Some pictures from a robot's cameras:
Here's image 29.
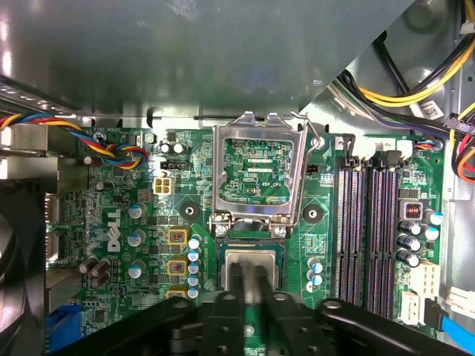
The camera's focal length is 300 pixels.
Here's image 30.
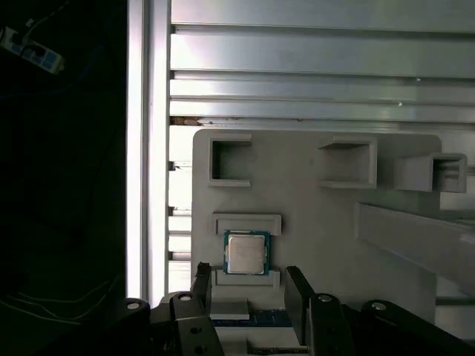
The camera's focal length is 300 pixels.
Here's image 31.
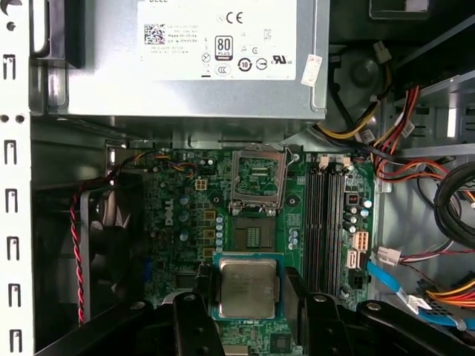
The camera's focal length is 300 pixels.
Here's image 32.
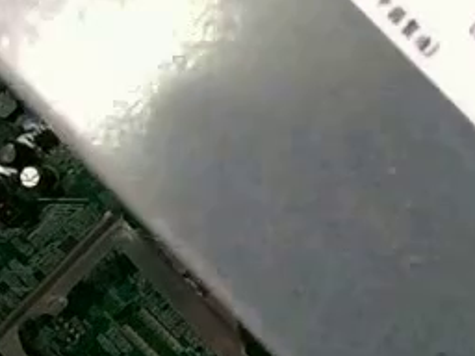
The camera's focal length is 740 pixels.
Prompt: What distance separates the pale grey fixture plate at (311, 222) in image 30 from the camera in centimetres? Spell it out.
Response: Twenty-five centimetres

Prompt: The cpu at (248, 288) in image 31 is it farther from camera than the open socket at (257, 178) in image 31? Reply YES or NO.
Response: NO

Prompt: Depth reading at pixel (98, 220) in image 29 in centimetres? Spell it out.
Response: Eighteen centimetres

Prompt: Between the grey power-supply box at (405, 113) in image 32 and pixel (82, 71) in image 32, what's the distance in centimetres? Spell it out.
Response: Two centimetres

